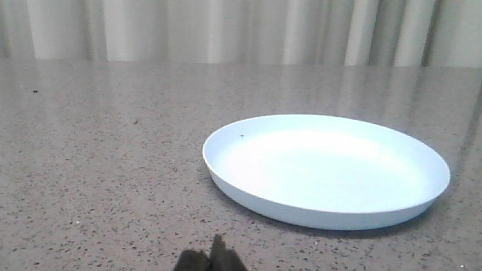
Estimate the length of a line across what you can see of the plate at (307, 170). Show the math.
Actual size ≈ 17.2 cm
Opposite edges: (204, 158), (447, 185)
Size in pixels = sqrt((447 - 204)^2 + (185 - 158)^2) = 244 px
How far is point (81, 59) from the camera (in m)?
0.744
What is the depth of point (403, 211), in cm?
26.0
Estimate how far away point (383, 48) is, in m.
0.732
